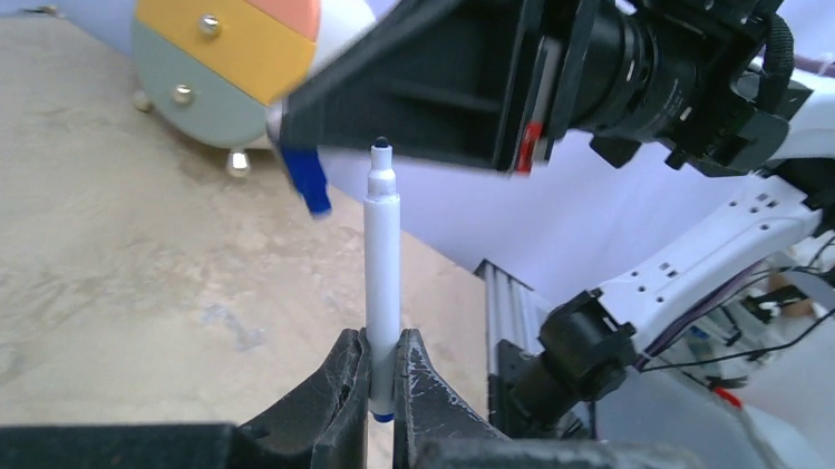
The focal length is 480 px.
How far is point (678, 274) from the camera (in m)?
0.441
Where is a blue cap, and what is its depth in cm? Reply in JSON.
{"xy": [304, 167], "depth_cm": 16.4}
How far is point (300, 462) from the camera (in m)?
0.043
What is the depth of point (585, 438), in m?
0.542
